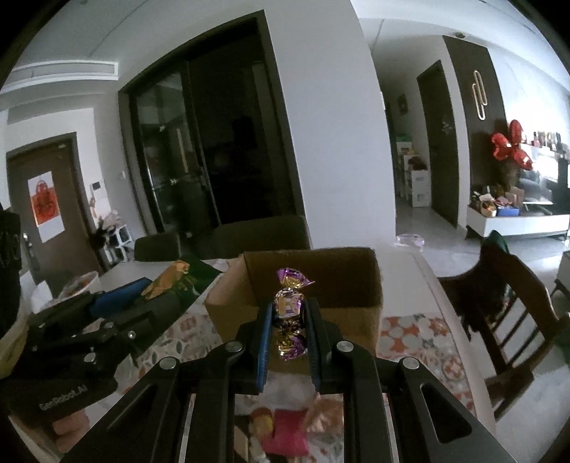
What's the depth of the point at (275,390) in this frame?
about 287mm

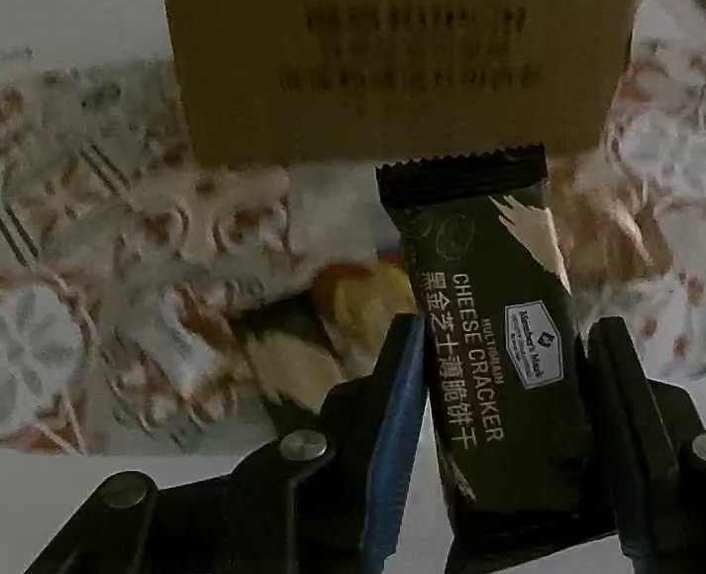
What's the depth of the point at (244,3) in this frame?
about 248mm

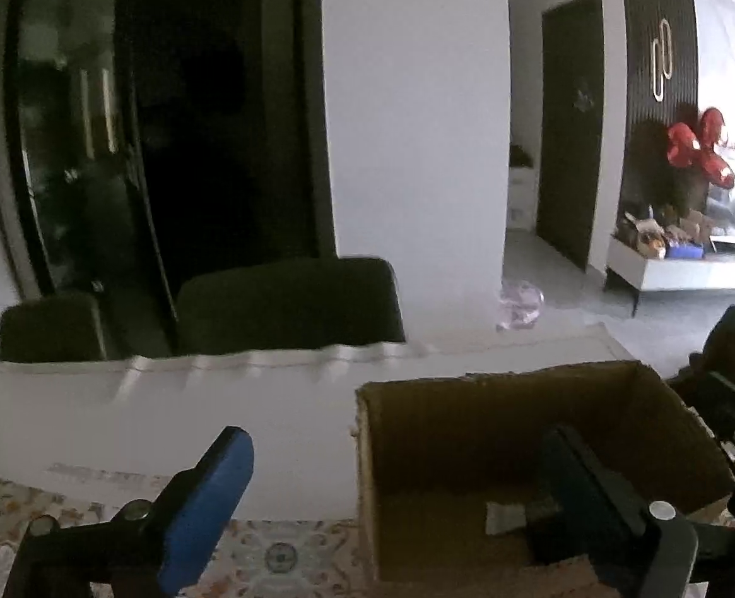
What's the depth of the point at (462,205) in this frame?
about 1276mm

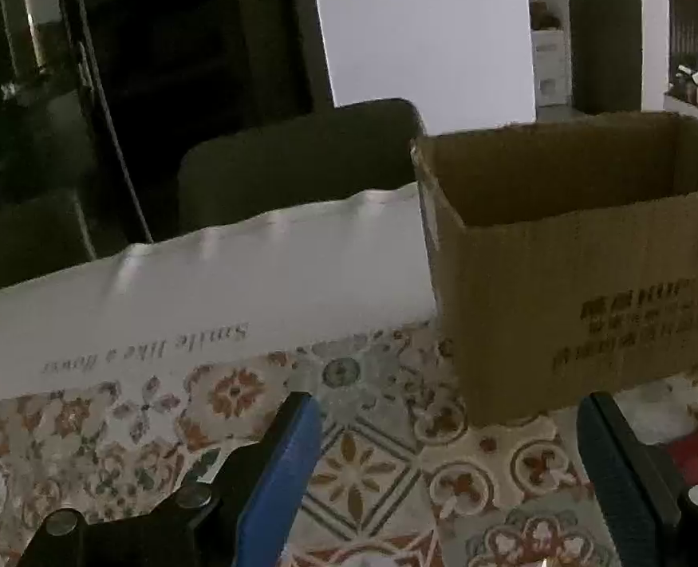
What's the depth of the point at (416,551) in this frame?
about 248mm

